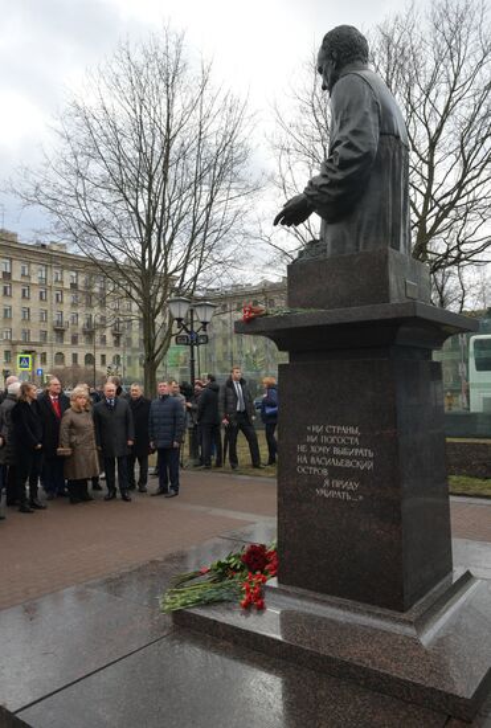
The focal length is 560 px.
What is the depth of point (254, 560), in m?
4.307
